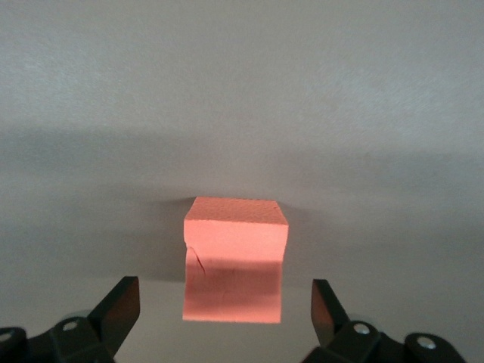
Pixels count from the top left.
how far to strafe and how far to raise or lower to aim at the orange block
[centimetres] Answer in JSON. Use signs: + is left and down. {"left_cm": -0.6, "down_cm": -3.1}
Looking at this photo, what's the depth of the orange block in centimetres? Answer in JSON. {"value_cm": 16.8}
